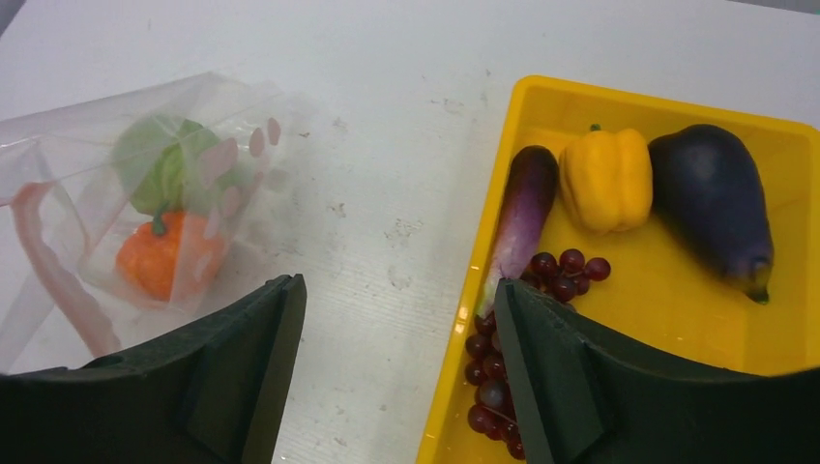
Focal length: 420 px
**How far laterally do the gripper fingers have to travel to be aligned with the dark eggplant at column 707, row 188? Roughly is fine.**
Around 23cm to the right.

**Find: distance between gripper tips and the yellow pepper at column 604, row 168. Roughly is fine.**
Looks like 25cm.

**Which way should I jog the tool to line it up with the slim purple eggplant at column 531, row 188, left or right?**
Going by the photo, right.

**So how far away from us is the dark eggplant at column 707, row 188 in this picture? Roughly is fine.**
Close to 32cm.

